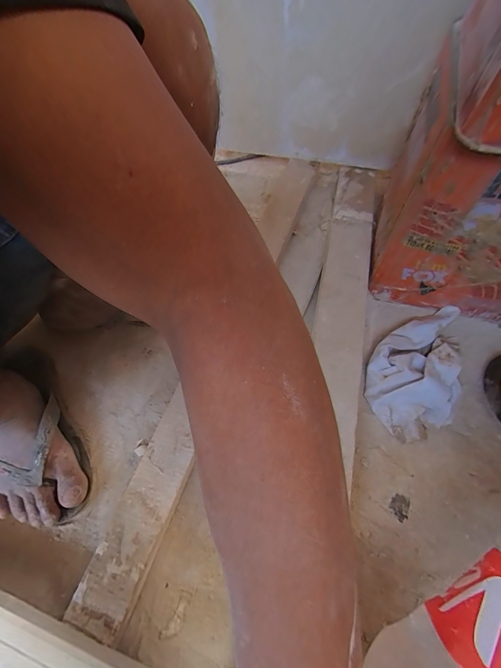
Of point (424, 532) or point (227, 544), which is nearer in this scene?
point (227, 544)

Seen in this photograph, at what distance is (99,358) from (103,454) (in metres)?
0.144

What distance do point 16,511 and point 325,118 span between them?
71.9 centimetres

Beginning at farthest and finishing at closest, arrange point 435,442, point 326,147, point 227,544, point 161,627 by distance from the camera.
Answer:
point 326,147
point 435,442
point 161,627
point 227,544

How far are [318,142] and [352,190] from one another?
10.6 centimetres

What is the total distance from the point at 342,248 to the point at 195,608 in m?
0.507

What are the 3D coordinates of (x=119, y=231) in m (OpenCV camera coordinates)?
(-0.043, -0.033, 0.094)

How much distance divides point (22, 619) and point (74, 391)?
0.247 m

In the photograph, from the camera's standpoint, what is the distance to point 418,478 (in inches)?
14.01

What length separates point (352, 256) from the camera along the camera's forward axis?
1.496 ft

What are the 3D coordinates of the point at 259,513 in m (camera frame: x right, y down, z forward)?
(0.003, 0.066, 0.107)

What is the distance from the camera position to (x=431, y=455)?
1.202 feet

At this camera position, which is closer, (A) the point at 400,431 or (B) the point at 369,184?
(A) the point at 400,431

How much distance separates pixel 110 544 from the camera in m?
0.311

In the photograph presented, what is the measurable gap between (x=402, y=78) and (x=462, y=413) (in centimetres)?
48.2

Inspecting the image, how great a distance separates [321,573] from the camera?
10.9 centimetres

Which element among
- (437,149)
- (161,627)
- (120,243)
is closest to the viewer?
(120,243)

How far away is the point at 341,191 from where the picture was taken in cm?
52.9

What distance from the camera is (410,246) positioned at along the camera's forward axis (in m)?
0.366

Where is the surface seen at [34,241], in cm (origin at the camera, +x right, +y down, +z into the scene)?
(-7.7, -3.3, 10.3)

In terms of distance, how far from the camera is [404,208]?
1.140ft

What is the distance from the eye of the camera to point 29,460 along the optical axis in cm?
34.6

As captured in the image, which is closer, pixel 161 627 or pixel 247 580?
pixel 247 580
